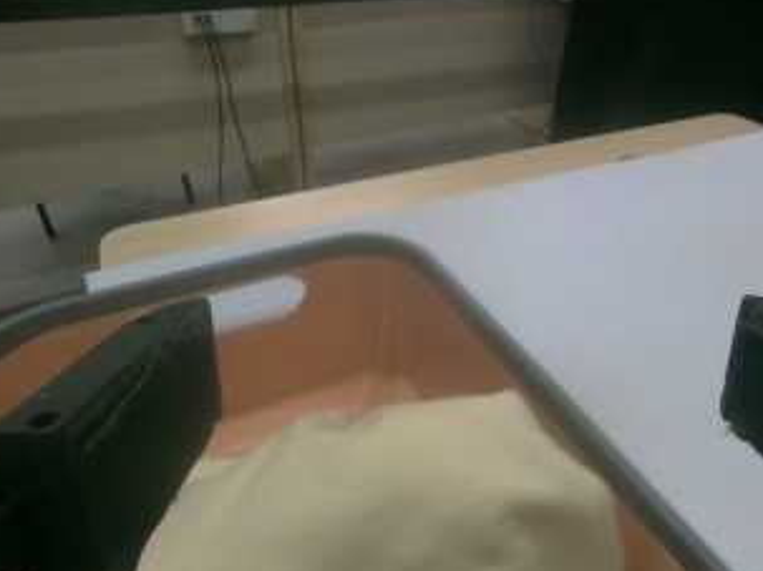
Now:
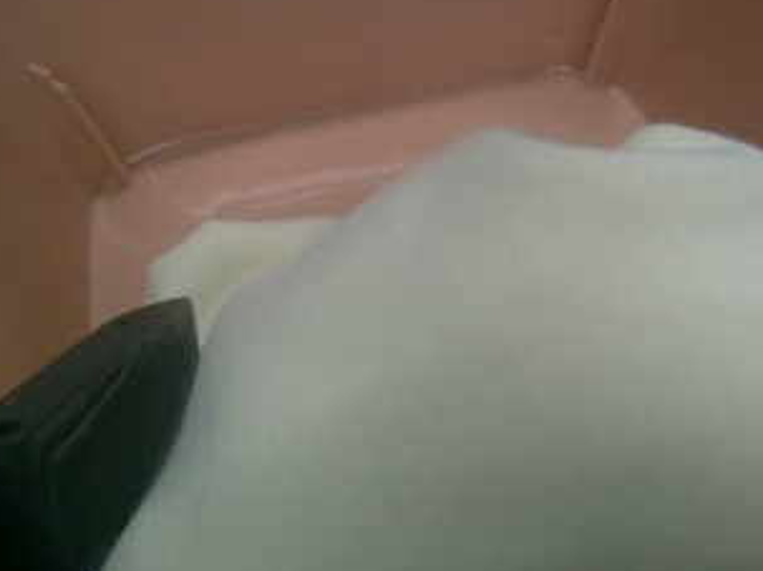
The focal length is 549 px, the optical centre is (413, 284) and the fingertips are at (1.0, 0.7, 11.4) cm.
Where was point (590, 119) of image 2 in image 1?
[385, 398]
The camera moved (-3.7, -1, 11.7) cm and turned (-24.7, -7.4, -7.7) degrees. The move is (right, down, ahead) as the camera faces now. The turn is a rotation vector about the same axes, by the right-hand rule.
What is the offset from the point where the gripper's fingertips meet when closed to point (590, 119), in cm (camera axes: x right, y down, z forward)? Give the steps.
Same point in image 1: (385, 398)
Lens distortion: small
Without the rotation = (385, 398) rotated by (24.7, 7.4, 7.7) degrees = (458, 158)
Shift in x = 458 - 590 = -132 px
Pixels from centre = 458 - 413 = 45 px
Depth = (focal length · move right - pixels from centre · move ahead) / shift = (549 · (-3.7) - 45 · 11.7) / (-132) = (-2031.3 - 526.5) / (-132) = -2557.8 / (-132) = 19.4 cm
Right of the camera = (x - centre x) · depth / focal length = (590 - 413) · 19.4 / 549 = 6.3 cm
Down from the camera = (y - centre y) · depth / focal length = (119 - 284) · 19.4 / 549 = -5.8 cm
Offset = (right, down, depth) - fingertips = (6.3, -5.8, 19.4) - (1.0, 0.7, 11.4) = (5.3, -6.5, 8.0) cm
If I closed now, would that point be between the fingertips? no
